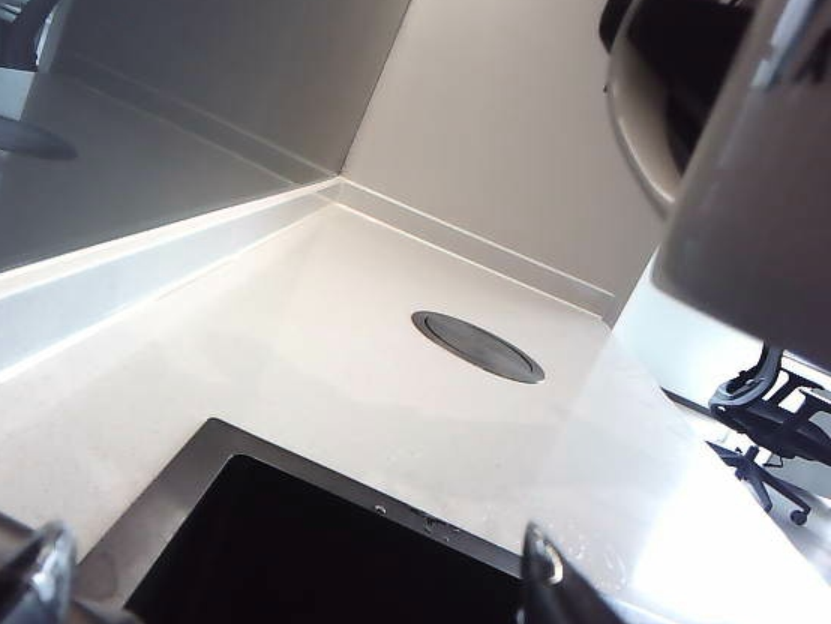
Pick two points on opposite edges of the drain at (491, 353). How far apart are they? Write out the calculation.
Actual span ≈ 16.4 cm
Edge pixels: (413, 314), (543, 379)
Apparent span = √((543 - 413)² + (379 - 314)²) = 145 px
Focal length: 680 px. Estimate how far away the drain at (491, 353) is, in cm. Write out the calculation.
Depth = focal length · actual span / apparent span = 680 · 16.4 / 145 = 76.9 cm
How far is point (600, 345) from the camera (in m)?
1.063
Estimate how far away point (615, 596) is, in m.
0.402
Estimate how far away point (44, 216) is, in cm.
38.8
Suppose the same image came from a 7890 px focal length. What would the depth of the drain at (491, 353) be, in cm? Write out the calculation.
Depth = focal length · actual span / apparent span = 7890 · 16.4 / 145 = 892.4 cm
